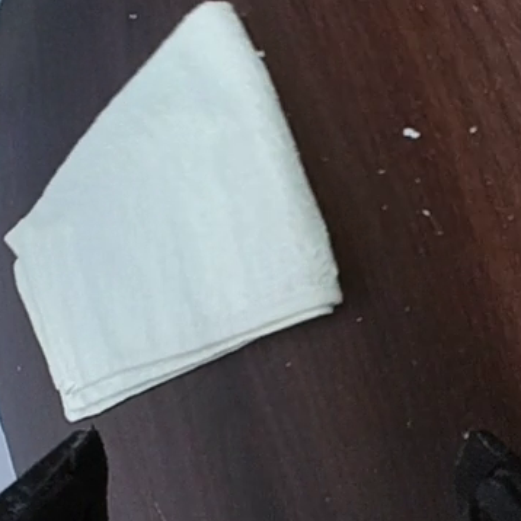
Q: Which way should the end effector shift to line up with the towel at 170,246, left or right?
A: Hmm, left.
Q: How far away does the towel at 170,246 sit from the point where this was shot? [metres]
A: It's 0.200 meters away.
